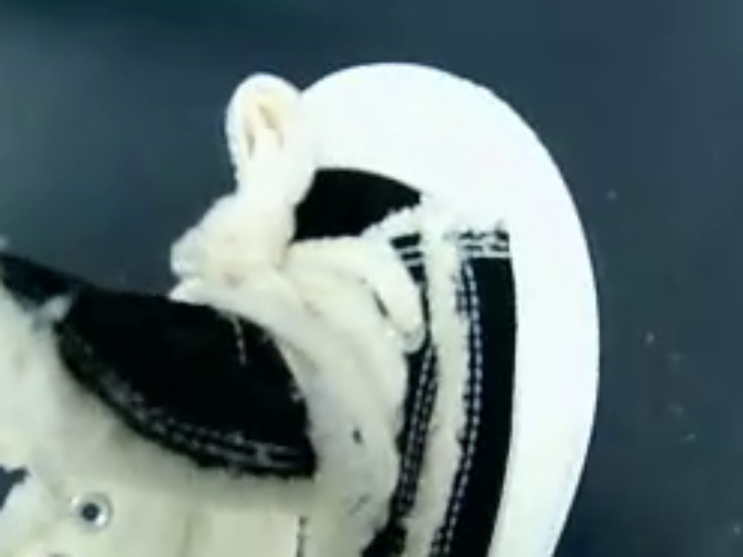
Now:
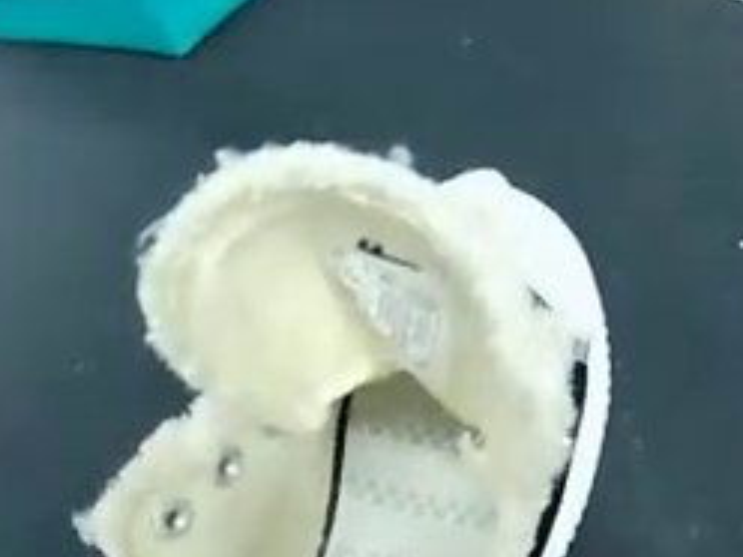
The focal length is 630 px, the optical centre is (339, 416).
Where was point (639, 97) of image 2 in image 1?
[688, 62]
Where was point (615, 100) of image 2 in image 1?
[664, 63]
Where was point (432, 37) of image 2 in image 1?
out of view
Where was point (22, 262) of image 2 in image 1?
[14, 208]
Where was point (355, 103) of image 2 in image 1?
[387, 42]
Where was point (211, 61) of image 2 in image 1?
out of view
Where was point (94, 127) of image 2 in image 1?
[90, 55]
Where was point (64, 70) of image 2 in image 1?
out of view
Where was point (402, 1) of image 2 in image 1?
out of view
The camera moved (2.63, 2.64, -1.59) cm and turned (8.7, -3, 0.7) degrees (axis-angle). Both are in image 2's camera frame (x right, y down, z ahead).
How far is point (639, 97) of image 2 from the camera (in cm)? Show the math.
In image 1: (688, 62)
Lens distortion: too large to triangulate
Depth ~ 26.3 cm
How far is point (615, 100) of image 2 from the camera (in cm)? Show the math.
In image 1: (664, 63)
Lens distortion: too large to triangulate
Depth ~ 26.5 cm
